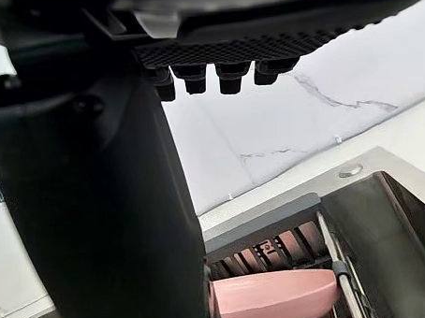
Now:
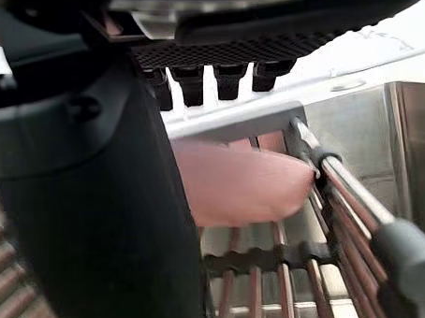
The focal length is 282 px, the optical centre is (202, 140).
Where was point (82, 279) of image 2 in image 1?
on the gripper
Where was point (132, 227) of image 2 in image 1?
on the gripper
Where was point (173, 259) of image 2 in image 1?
on the gripper
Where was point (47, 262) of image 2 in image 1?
on the gripper
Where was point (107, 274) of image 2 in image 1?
on the gripper
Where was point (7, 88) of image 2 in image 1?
on the gripper
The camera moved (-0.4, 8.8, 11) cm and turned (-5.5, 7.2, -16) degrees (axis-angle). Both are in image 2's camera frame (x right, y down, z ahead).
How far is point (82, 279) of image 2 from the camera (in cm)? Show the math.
Same point in image 1: it moves with the camera, so can't triangulate
Estimated depth ≈ 5.6 cm
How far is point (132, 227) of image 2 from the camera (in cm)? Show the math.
Same point in image 1: it moves with the camera, so can't triangulate
Estimated depth ≈ 5.7 cm
